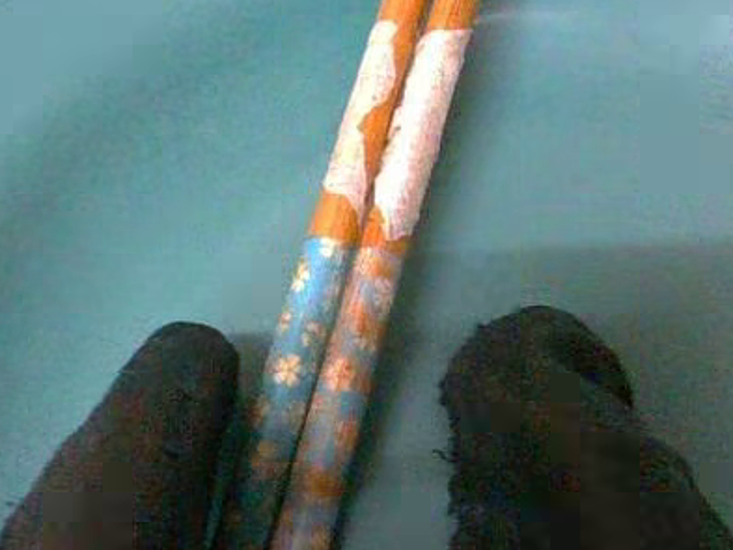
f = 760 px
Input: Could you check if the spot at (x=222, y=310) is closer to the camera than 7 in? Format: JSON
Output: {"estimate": true}
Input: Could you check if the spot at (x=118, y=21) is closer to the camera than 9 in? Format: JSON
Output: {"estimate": true}
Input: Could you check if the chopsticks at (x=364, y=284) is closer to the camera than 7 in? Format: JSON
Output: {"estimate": true}
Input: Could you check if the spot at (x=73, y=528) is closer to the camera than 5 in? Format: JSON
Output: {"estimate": true}
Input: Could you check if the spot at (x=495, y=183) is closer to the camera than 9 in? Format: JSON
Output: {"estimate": true}
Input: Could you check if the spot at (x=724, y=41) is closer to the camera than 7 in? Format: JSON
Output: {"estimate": true}
